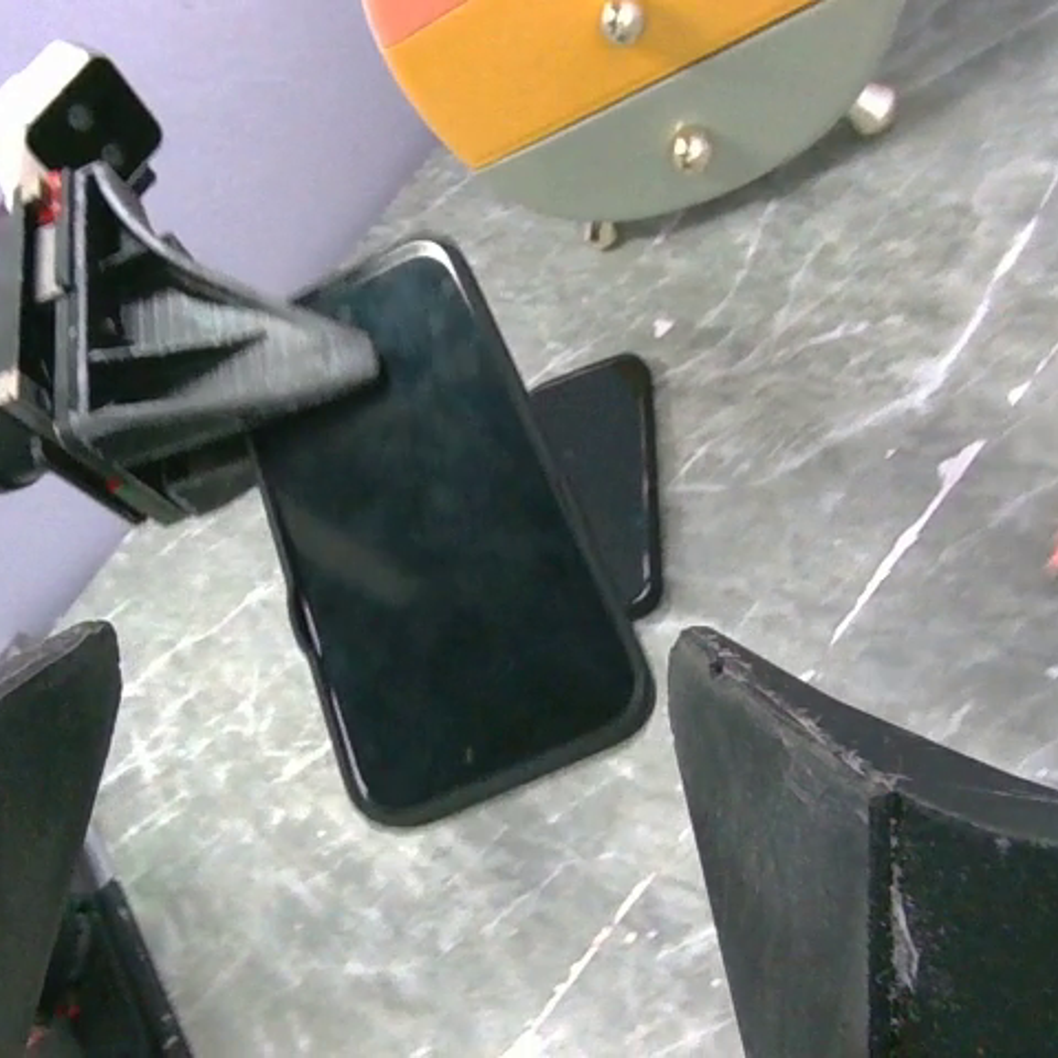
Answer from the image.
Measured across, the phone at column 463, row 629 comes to 7 centimetres.
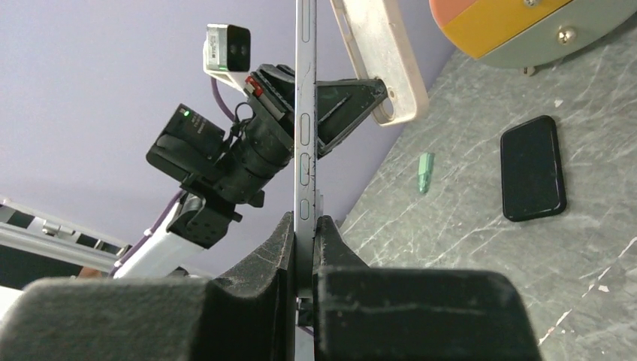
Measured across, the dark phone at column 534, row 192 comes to 8 centimetres.
